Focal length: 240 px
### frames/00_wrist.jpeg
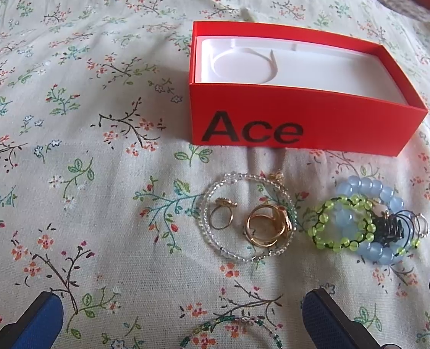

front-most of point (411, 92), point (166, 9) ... Point (411, 92).
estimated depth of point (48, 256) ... 14.8 centimeters.
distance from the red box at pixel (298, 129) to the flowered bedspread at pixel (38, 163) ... 19.6 centimeters.
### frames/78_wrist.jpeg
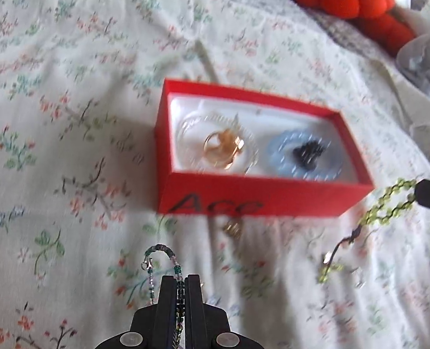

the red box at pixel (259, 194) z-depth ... 20.2 centimeters.
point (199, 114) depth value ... 23.2 centimeters.
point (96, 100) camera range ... 24.9 centimeters.
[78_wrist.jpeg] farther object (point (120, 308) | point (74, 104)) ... Point (74, 104).
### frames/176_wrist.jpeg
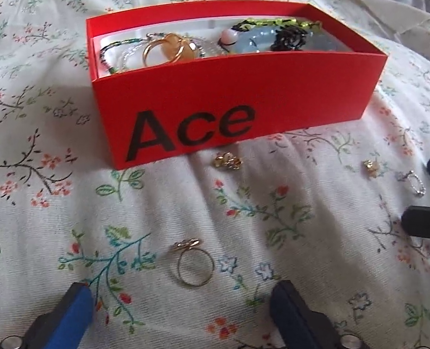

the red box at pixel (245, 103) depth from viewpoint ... 14.4 centimeters.
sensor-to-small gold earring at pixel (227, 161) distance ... 15.5 centimeters.
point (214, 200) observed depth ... 14.1 centimeters.
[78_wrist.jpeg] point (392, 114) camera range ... 49.8 centimeters.
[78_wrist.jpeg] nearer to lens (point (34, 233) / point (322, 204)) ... Point (34, 233).
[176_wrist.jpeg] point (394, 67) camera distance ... 29.1 centimeters.
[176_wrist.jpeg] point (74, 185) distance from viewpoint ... 13.2 centimeters.
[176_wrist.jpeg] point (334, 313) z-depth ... 10.2 centimeters.
